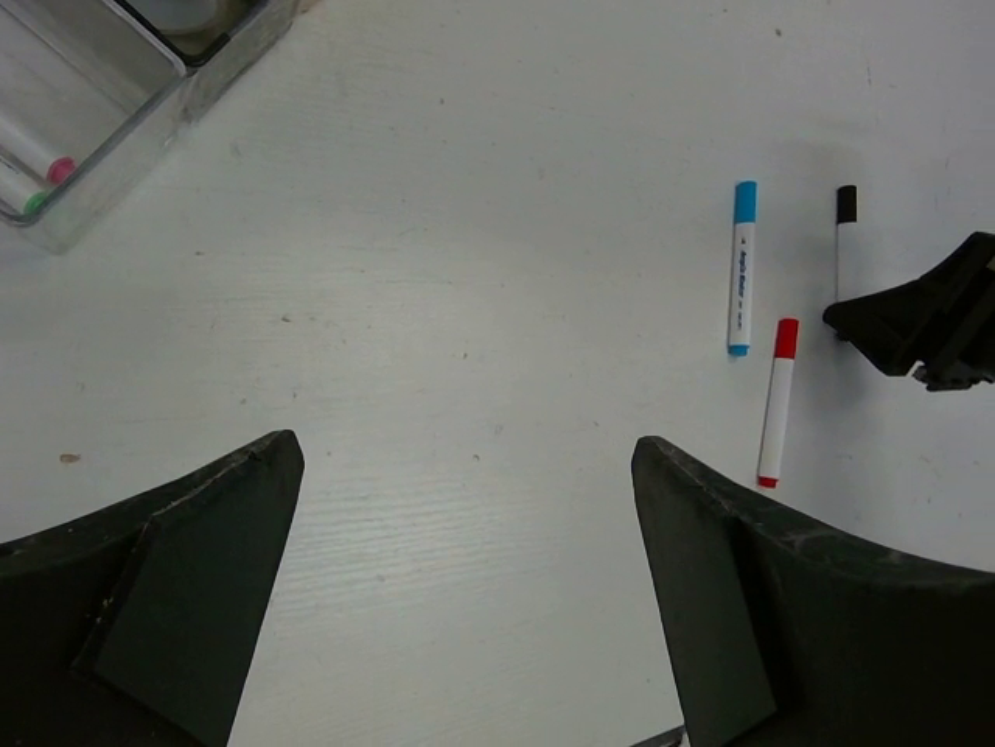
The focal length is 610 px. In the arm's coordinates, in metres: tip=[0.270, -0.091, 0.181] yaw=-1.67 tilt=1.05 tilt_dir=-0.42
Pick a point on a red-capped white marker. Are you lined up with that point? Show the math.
Red-capped white marker: pixel (775, 427)
Going straight down, the gripper lands at: (315, 440)
Offset right in the image ≈ 0.320 m
Offset up in the image ≈ 0.007 m
Image right, in the arm's axes = (cos(yaw), sin(yaw)) = (cos(-1.67), sin(-1.67)) = (-0.099, -0.995)
Image up, in the arm's axes = (-sin(yaw), cos(yaw)) = (0.995, -0.099)
Move = offset right · image right + offset up · image up = 0.320 · (-0.099, -0.995) + 0.007 · (0.995, -0.099) = (-0.025, -0.319) m
New position = tip + move = (0.270, -0.091) + (-0.025, -0.319) = (0.245, -0.410) m
Distance to move = √((-0.025)² + (-0.319)²) = 0.320 m
Lined up (within 0.02 m)? 0.320 ≥ 0.02, so no
